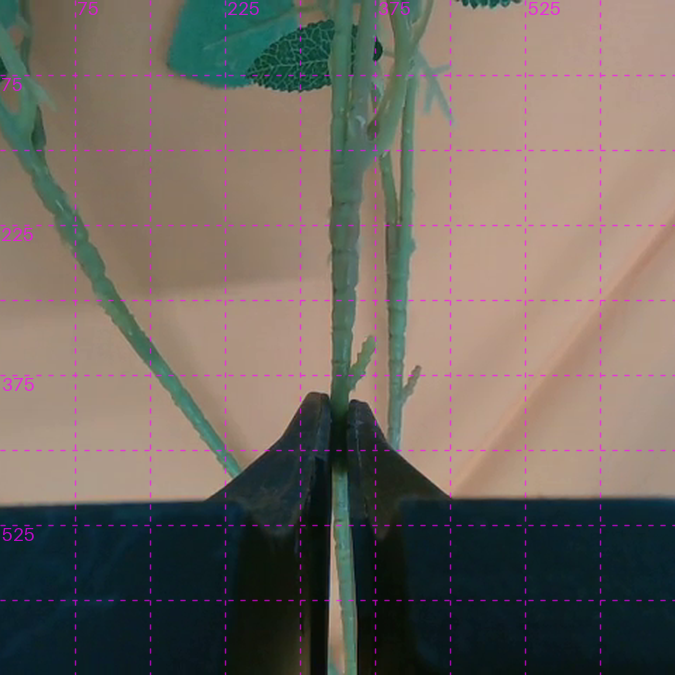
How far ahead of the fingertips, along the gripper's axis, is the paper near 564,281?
8.7 cm.

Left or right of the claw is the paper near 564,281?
Right.

